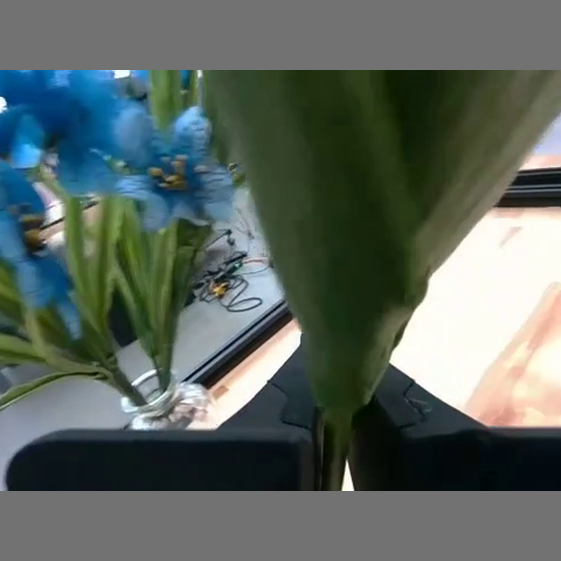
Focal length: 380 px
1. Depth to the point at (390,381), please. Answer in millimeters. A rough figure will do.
74
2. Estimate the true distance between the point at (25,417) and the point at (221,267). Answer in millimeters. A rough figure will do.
1579
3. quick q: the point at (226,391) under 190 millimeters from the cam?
no
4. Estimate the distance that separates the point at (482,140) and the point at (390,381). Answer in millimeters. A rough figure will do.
46
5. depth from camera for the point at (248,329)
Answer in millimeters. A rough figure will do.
426
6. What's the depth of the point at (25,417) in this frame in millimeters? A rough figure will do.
2175
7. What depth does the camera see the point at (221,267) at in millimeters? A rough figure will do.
3044
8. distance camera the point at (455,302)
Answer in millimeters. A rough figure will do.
353
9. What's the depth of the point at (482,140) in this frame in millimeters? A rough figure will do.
51
